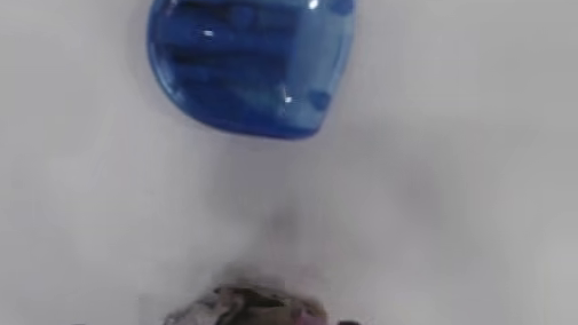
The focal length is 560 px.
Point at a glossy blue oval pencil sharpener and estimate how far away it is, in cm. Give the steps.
Position in the image: (251, 44)
Endpoints: (149, 53), (348, 53)
Apparent span = 348 - 149 = 199 px
Physical span: about 3.9 cm
Depth = focal length * physical span / apparent span = 560 * 3.9 / 199 = 11.0 cm
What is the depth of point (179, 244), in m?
0.143
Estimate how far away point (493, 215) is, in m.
0.139
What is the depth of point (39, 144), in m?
0.134
